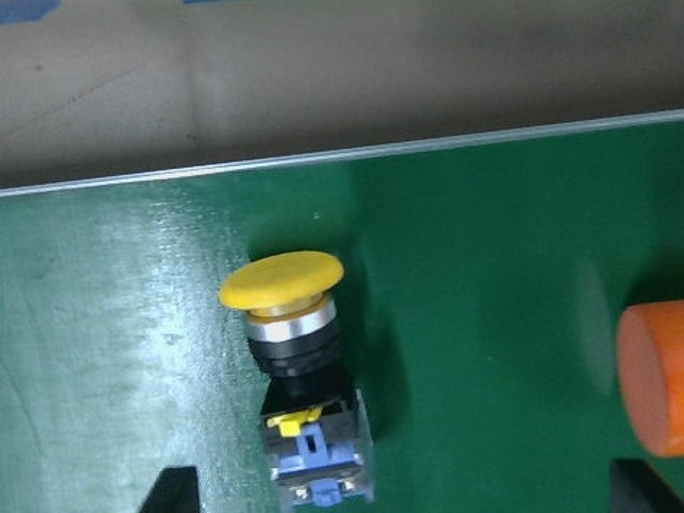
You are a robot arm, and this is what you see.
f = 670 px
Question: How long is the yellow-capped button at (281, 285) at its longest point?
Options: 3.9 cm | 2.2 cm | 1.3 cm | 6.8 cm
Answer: 3.9 cm

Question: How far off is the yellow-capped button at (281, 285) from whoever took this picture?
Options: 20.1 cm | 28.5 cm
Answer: 20.1 cm

